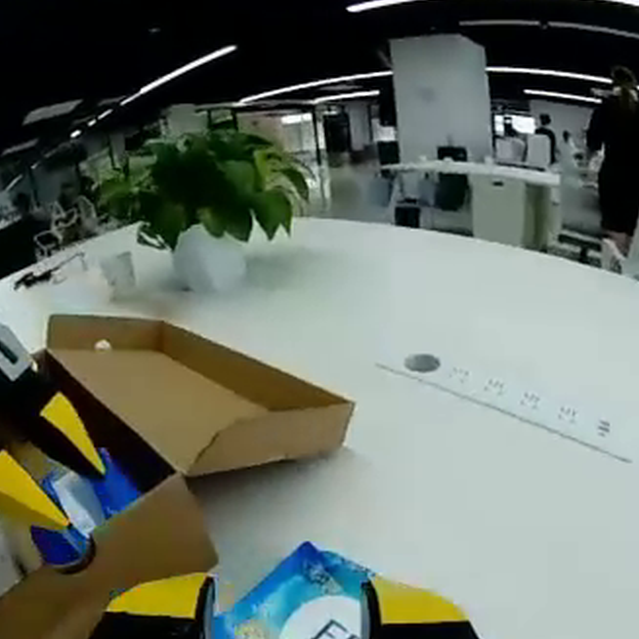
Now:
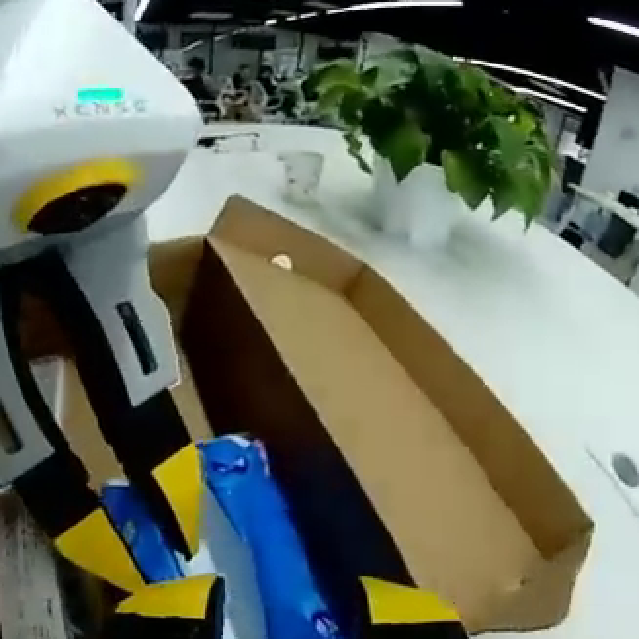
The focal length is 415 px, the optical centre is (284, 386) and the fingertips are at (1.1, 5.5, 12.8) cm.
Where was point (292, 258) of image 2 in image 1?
[109, 340]
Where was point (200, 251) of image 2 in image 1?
[44, 358]
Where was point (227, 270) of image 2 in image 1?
[62, 366]
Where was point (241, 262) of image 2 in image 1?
[72, 357]
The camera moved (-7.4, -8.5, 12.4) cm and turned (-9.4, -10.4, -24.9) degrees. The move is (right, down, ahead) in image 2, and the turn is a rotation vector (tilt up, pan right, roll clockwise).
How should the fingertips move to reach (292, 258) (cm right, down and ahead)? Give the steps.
Same point in image 1: (109, 340)
Lens distortion: too large to triangulate
Depth by eye ≈ 33.8 cm
Right of the camera ≈ 0.6 cm
Down from the camera ≈ -10.8 cm
From the fingertips = (right, down, depth) − fingertips = (0.6, -10.8, 33.8) − (1.1, 5.5, 12.8) = (-0.5, -16.3, 21.0) cm
If I closed now, would that point be between the fingertips? no
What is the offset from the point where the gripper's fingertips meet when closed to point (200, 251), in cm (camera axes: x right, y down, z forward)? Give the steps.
Same point in image 1: (44, 358)
Lens distortion: too large to triangulate
Depth by eye ≈ 29.3 cm
Right of the camera ≈ -6.3 cm
Down from the camera ≈ -10.1 cm
From the fingertips = (right, down, depth) − fingertips = (-6.3, -10.1, 29.3) − (1.1, 5.5, 12.8) = (-7.4, -15.6, 16.5) cm
If I closed now, would that point be between the fingertips? no
